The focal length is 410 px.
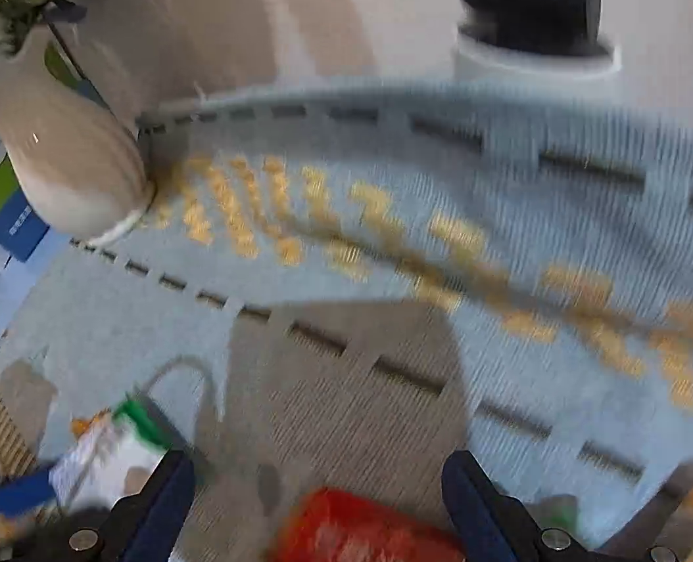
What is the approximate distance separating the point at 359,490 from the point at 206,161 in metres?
0.167

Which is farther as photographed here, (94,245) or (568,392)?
(94,245)

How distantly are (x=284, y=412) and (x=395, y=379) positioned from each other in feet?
0.144

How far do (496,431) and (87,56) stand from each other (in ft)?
1.213

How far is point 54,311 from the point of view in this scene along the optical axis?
246 mm

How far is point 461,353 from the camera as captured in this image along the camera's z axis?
0.133 meters

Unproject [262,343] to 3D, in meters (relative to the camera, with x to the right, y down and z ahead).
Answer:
(-0.035, 0.026, 0.165)

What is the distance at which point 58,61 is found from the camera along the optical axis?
240 mm

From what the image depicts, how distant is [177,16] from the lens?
0.608ft

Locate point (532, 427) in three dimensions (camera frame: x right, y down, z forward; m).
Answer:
(0.060, 0.044, 0.113)

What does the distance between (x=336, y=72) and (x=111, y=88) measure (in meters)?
0.218

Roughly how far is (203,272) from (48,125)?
0.514 feet

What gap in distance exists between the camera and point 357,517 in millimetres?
104

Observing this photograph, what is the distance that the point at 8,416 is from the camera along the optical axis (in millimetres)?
200

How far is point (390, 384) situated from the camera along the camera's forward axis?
0.448 feet

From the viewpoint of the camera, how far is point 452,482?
0.304 feet

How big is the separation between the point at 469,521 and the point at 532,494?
0.118 ft

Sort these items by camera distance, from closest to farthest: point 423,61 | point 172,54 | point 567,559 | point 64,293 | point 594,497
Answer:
point 567,559, point 594,497, point 423,61, point 172,54, point 64,293

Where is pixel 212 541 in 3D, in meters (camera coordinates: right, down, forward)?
(-0.052, 0.101, 0.128)

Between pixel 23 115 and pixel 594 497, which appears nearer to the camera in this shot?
pixel 594 497

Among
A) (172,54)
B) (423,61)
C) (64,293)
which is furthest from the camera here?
(64,293)

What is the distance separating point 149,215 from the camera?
257 mm
